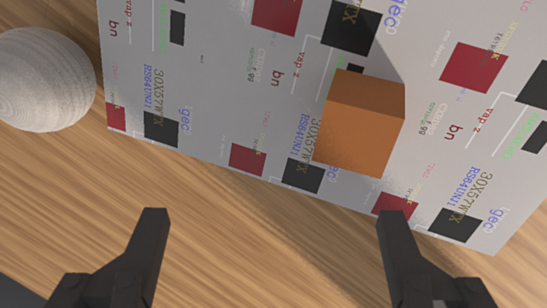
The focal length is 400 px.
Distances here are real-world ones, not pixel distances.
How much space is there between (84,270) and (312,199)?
0.860 feet

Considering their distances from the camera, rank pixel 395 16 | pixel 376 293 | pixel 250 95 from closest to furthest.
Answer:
pixel 395 16
pixel 250 95
pixel 376 293

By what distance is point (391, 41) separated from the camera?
166 mm

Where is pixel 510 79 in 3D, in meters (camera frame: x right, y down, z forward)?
(0.097, -0.031, 0.162)

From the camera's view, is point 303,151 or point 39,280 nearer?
point 303,151

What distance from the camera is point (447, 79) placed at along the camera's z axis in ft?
0.555

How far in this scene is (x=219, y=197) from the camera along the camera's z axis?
277mm

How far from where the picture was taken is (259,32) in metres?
0.179

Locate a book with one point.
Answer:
[283, 70]

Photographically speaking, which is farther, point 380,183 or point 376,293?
point 376,293

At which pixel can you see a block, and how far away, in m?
(360, 123), 0.157 m

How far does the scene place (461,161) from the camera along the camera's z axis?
0.623ft

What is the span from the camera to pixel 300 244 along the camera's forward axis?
283mm

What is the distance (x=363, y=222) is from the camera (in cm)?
25.6

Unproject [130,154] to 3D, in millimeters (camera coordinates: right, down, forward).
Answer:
(-99, 0, 275)

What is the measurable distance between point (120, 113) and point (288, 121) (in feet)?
0.329

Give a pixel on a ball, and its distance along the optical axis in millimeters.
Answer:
(44, 79), 195 millimeters

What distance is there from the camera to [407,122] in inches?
7.31
